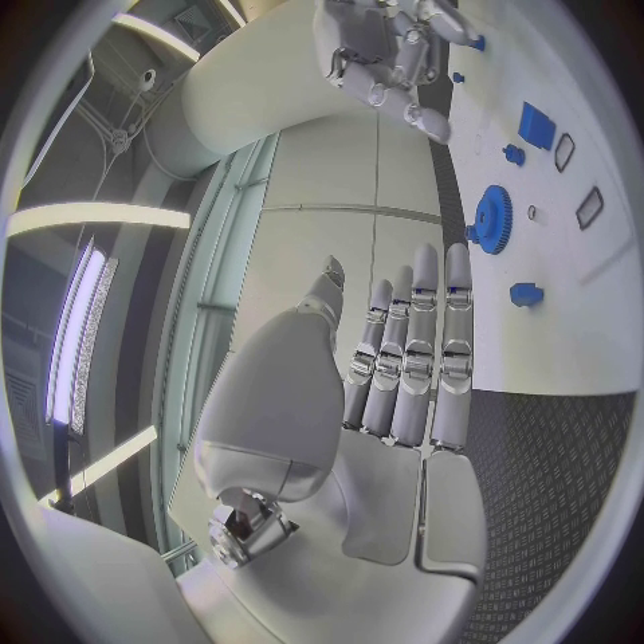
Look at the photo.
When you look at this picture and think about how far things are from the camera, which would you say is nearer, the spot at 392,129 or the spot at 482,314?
The spot at 482,314
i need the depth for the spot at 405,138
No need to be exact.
Around 1012 mm
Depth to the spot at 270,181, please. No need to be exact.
Around 1262 mm
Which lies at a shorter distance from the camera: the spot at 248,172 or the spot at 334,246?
The spot at 334,246
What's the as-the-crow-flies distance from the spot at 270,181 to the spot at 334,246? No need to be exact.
Around 748 mm
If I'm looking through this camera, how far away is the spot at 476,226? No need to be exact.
Around 159 mm
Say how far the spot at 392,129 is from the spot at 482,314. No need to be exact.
Around 1510 mm
